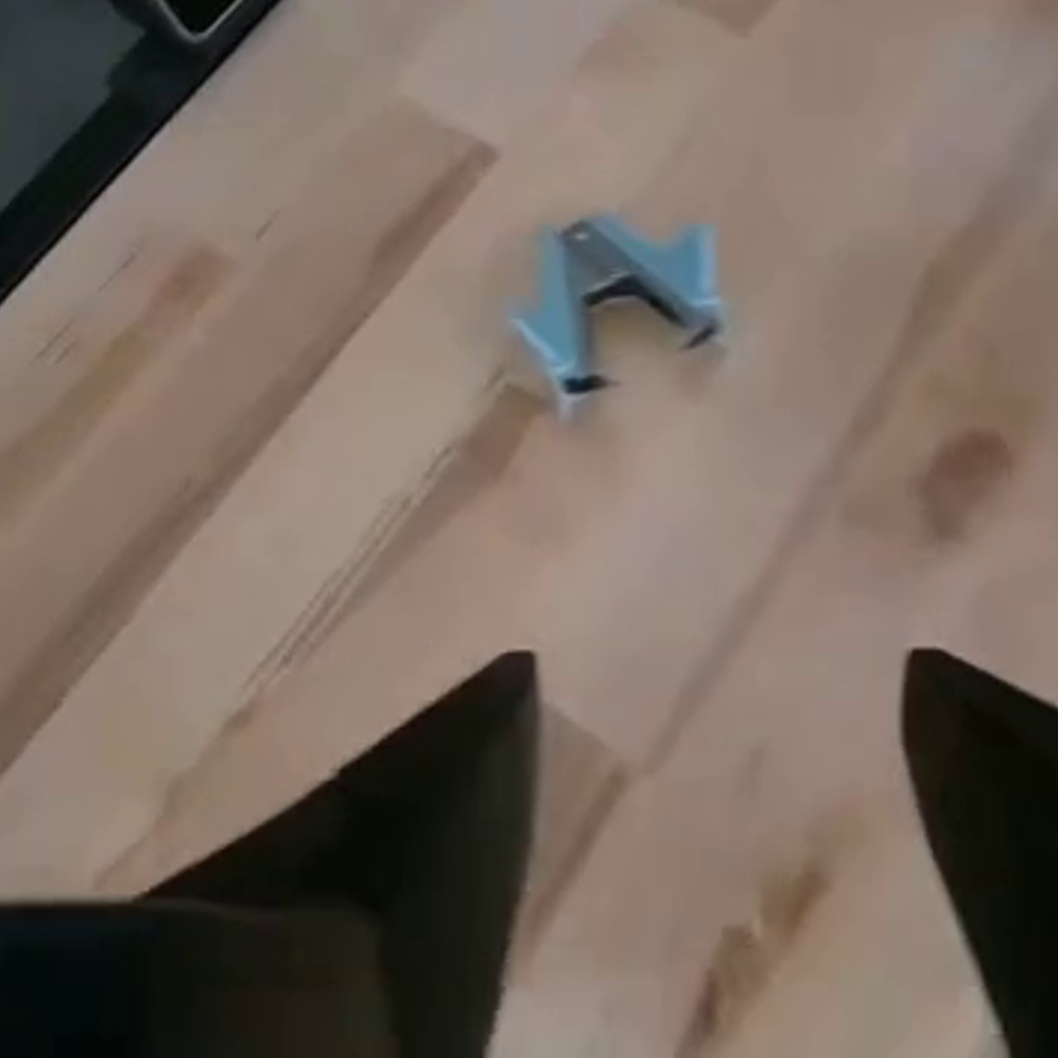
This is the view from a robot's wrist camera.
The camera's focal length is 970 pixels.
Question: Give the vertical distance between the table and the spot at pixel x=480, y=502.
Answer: Its height is 0.000 m.

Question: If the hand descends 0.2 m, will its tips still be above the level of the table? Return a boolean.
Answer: false

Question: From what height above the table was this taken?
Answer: The camera is at 0.232 m.

